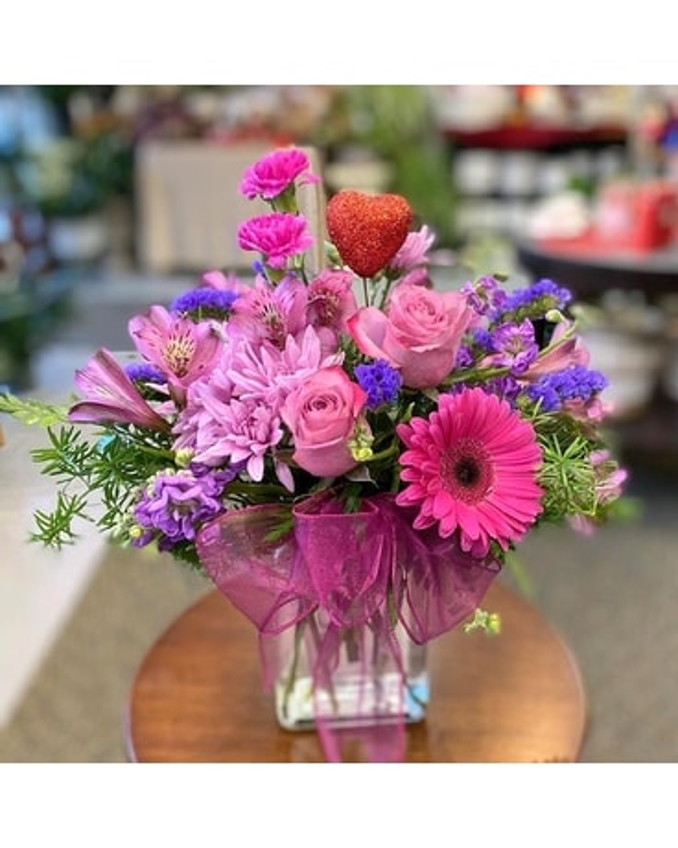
Where along the depth axis is point (400, 349), counting from the camera? (Unit: mm) A rough figure will do. -> 844 mm.
whats closer to the camera the clear glass vase or the pink ribbon bow -> The pink ribbon bow.
Can you tell how far the heart-shaped pick on stick seen at (367, 227) is from the camera? (Unit: mm) A rough figure will do. -> 894 mm.
